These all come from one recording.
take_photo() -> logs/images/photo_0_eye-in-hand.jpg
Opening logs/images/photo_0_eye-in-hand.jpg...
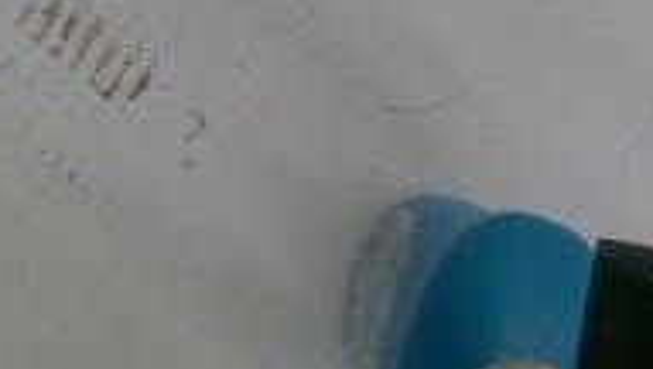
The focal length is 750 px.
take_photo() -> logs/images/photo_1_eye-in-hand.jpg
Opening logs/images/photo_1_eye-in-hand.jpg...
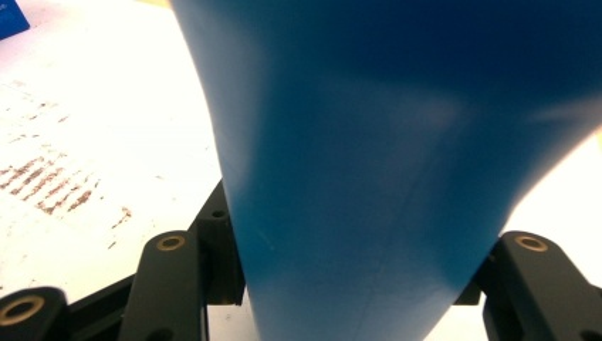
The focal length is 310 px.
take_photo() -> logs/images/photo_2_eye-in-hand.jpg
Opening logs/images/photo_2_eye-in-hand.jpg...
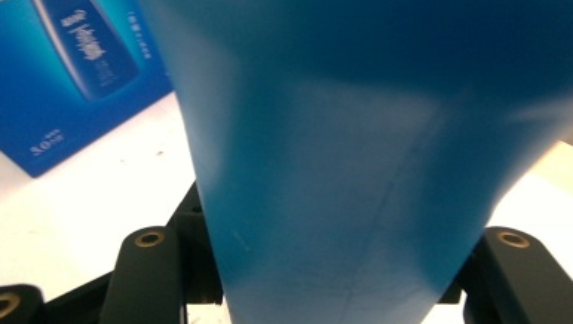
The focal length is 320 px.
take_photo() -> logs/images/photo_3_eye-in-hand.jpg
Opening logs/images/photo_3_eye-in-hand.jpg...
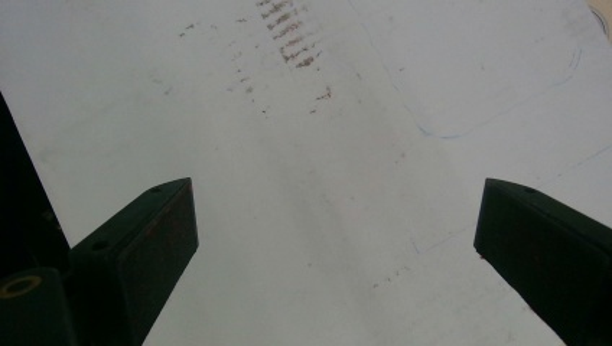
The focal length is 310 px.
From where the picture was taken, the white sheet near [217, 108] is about 26.5 centimeters away.
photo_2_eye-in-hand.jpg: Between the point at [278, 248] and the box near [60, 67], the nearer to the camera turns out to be the point at [278, 248].
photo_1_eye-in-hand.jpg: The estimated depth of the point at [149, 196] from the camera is 19.6 centimeters.
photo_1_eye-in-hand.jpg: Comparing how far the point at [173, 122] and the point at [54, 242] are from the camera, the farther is the point at [173, 122].
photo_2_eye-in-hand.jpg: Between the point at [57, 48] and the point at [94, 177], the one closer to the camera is the point at [57, 48].
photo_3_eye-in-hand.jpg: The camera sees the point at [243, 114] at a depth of 26.6 centimeters.
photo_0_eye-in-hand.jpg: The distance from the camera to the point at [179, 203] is 34.9 centimeters.
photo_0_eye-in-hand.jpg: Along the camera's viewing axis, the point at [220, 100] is 34.9 centimeters out.
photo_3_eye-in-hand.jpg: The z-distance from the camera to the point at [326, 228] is 26.1 centimeters.
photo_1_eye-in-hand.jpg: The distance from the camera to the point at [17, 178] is 20.4 centimeters.
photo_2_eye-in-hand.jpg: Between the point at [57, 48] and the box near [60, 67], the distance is 1.9 centimeters.
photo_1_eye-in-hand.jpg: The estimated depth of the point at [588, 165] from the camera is 22.4 centimeters.
